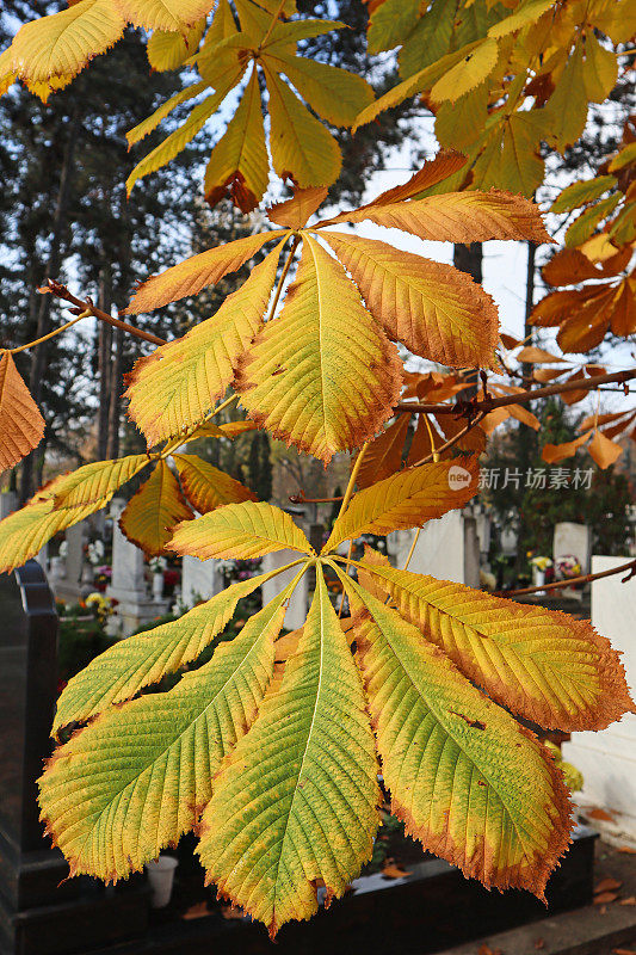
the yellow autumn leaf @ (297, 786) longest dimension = 0.180m.
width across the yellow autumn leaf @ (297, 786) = 0.076m.
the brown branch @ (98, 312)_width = 0.007m.
